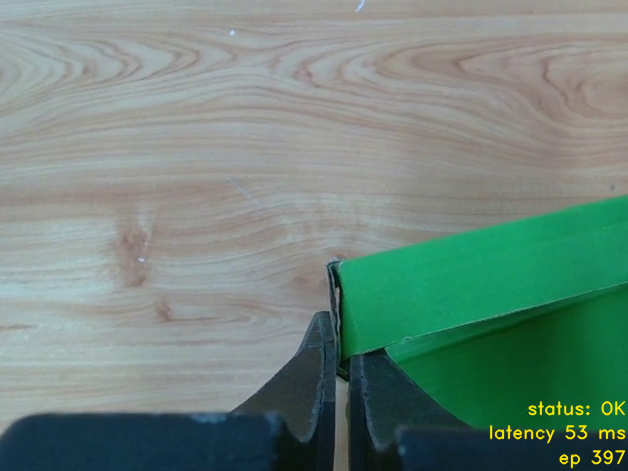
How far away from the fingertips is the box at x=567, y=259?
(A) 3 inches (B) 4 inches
(A) 3 inches
